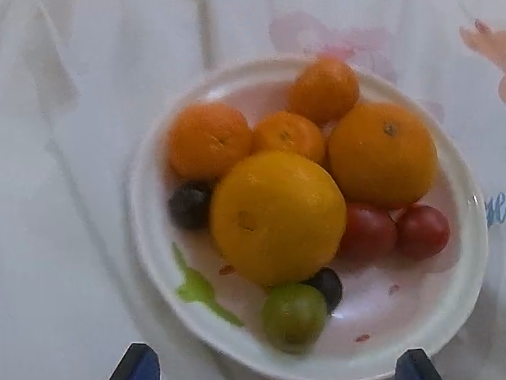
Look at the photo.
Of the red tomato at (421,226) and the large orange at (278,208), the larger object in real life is the large orange.
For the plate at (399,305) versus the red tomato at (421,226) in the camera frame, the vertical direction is down.
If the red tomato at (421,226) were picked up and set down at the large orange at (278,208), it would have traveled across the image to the left.
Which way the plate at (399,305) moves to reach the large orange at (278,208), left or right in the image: left.
